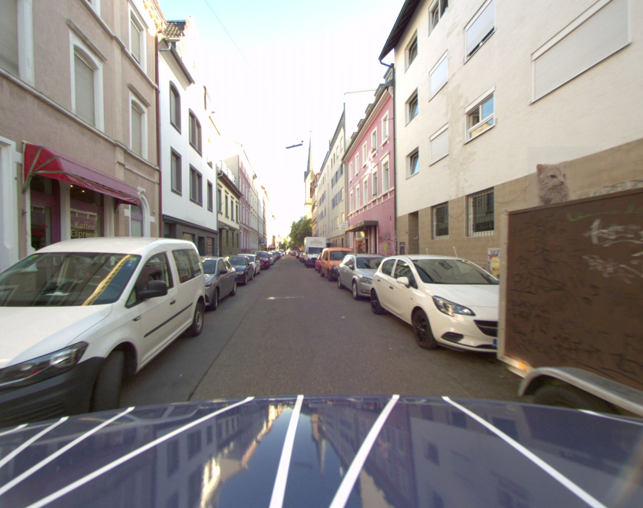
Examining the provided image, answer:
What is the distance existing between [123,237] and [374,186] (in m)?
16.1

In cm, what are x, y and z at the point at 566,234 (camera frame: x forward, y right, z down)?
(235, 188, -15)

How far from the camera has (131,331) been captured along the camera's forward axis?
2901 mm

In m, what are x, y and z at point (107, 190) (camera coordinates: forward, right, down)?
(7.31, -5.91, -1.75)

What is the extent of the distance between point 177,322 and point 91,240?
6510mm

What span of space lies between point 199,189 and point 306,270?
10717 mm

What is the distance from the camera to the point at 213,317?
732cm

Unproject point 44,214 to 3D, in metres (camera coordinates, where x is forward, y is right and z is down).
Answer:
(6.73, -7.14, -1.02)

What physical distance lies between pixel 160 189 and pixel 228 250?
14750mm

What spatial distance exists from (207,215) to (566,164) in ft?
61.6

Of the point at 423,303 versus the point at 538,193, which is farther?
the point at 538,193

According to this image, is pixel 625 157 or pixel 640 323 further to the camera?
pixel 625 157

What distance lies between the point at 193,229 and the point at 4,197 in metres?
11.1

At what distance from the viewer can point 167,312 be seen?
382cm

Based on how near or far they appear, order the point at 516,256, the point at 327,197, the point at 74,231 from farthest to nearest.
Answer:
the point at 327,197 > the point at 74,231 > the point at 516,256

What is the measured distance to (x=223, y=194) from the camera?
24.6 m

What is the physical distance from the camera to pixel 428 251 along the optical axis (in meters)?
12.8

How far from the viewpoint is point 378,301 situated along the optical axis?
6703 millimetres

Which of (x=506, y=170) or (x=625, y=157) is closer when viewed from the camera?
(x=625, y=157)

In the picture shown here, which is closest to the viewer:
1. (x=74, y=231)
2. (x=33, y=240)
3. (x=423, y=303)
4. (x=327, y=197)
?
(x=423, y=303)

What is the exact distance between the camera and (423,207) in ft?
43.6

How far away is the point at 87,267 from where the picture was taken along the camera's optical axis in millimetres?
3160

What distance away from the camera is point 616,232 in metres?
2.02
